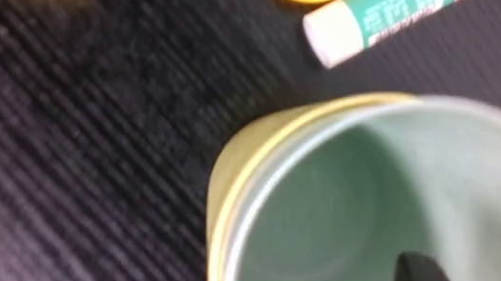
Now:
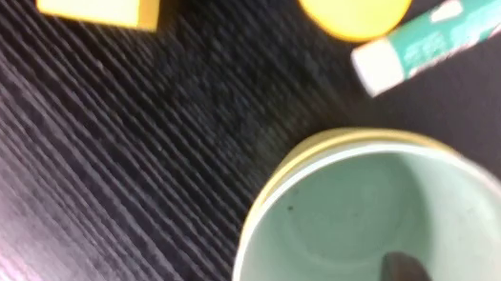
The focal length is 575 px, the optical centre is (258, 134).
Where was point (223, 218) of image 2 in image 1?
[155, 216]
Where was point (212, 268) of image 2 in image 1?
[141, 277]
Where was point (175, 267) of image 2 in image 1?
[95, 277]
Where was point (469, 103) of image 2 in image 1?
[431, 78]
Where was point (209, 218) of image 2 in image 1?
[137, 217]
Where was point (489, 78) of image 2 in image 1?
[452, 51]
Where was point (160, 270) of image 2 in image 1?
out of view
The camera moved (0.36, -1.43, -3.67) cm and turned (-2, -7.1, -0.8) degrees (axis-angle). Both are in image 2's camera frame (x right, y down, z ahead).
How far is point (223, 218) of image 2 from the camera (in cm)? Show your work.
Match in image 1: (155, 216)
Lens distortion: small
Corrected for the turn = (155, 216) rotated by (2, 7.1, 0.8) degrees = (227, 194)
Parallax in y = 194 - 218 = -24 px
Pixels from centre = 194 - 134 = 60 px
Depth = (focal length * move down - pixels from centre * move ahead) / parallax = (575 * (-1.43) - 60 * (-3.67)) / (-24) = (-822.25 - (-220.2)) / (-24) = -602.05 / (-24) = 25.1 cm
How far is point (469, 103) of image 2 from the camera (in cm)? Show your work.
Match in image 1: (431, 78)
Lens distortion: small
Corrected for the turn = (431, 78) rotated by (2, 7.1, 0.8) degrees = (514, 58)
Parallax in x = 514 - 469 = 45 px
Pixels from centre = 514 - 258 = 256 px
Depth = (focal length * move right - pixels from centre * move ahead) / parallax = (575 * 0.36 - 256 * (-3.67)) / 45 = (207 - (-939.52)) / 45 = 1146.52 / 45 = 25.5 cm
